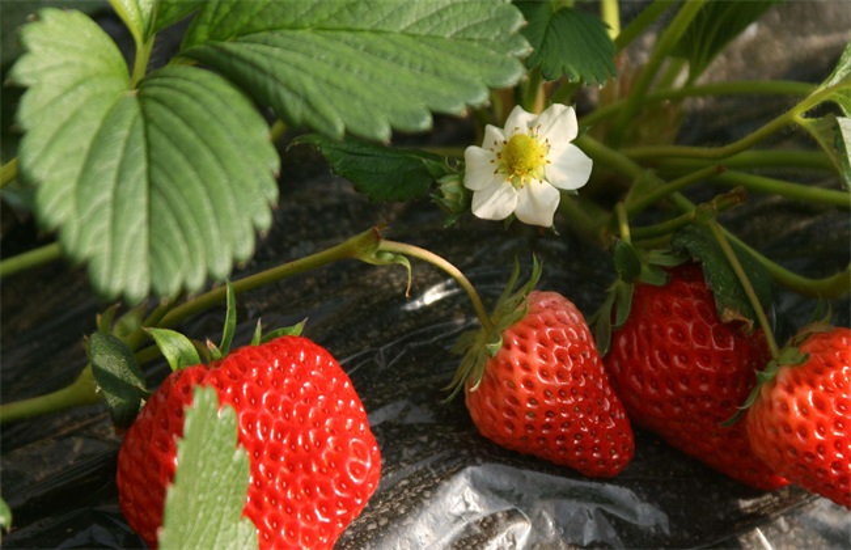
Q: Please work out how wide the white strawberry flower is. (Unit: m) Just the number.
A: 0.026
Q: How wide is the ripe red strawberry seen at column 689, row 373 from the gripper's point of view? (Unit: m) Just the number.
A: 0.030
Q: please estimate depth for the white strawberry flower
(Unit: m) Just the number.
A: 0.332
